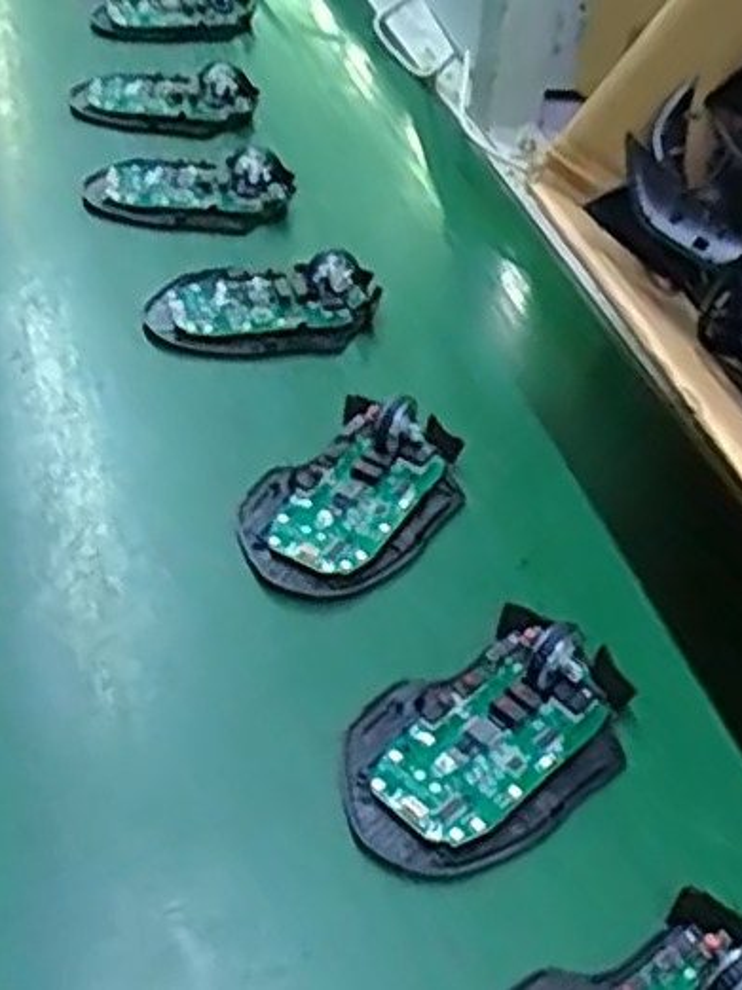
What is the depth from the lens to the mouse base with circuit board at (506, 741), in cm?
41.9
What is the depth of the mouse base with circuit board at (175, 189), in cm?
69.3
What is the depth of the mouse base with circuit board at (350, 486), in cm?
50.6
